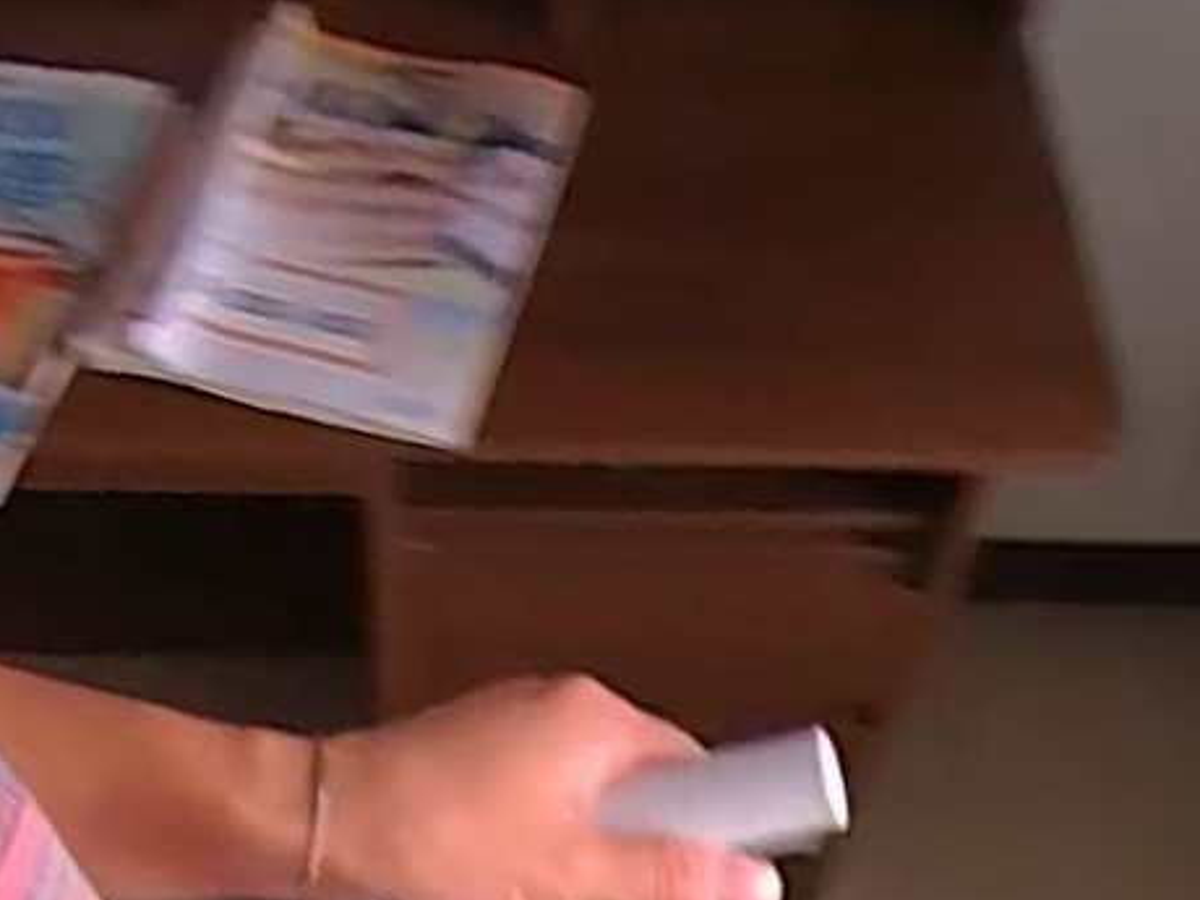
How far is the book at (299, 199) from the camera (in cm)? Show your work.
Edges: (163, 179), (533, 282)
Real span ≈ 19.6 cm
Span in the image = √((533 − 163)² + (282 − 179)²) = 384 px
Focal length ≈ 1720 px
Distance from the camera = focal length × real span / span in the image = 1720 × 19.6 / 384 = 87.8 cm
